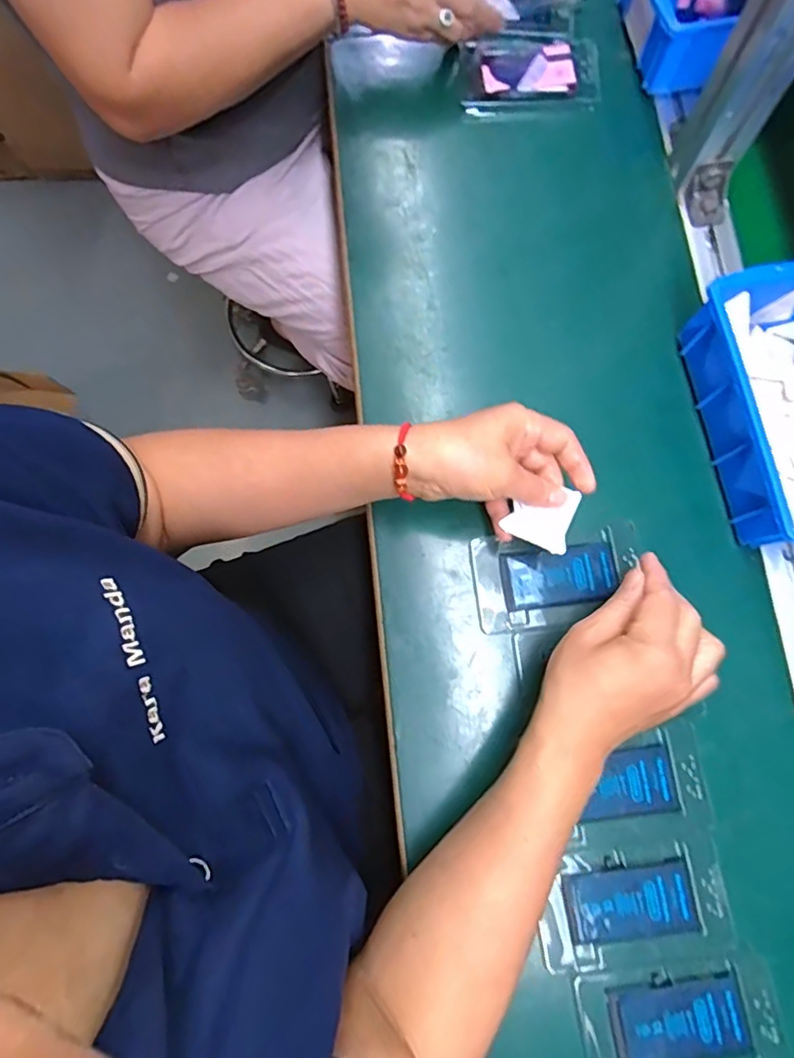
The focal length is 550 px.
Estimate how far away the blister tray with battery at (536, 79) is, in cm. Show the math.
Opposite edges: (456, 77), (597, 60)
True span ~ 13.4 cm
Span in the image = sqrt((597 - 456)**2 + (77 - 60)**2) = 142 px
Distance = focal length * true span / span in the image = 550 * 13.4 / 142 = 51.9 cm
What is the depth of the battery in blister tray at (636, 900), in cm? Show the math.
Opposite edges: (539, 923), (731, 923)
True span ~ 13.2 cm
Span in the image = 731 - 539 = 192 px
Distance = focal length * true span / span in the image = 550 * 13.2 / 192 = 37.8 cm
